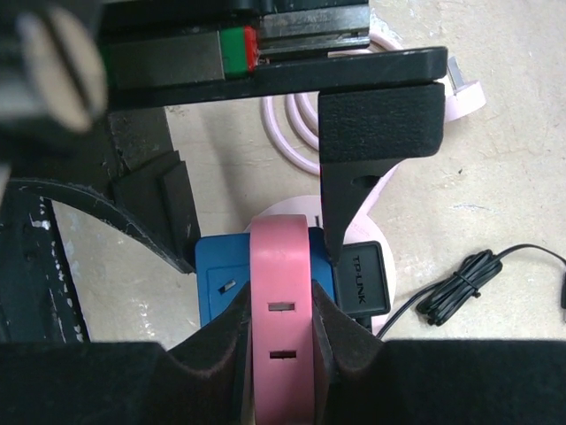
Q: how far apart the spot at pixel [149, 390] and the spot at pixel [211, 189]
[cm] Number only.
A: 22.9
Q: what is distance of the spot at pixel [149, 390] to the camera
[cm] Number only.
A: 3.3
Q: In three-dimensional space, how far apart are the spot at pixel [173, 166] and the spot at pixel [87, 305]? [cm] Number only.
A: 13.8
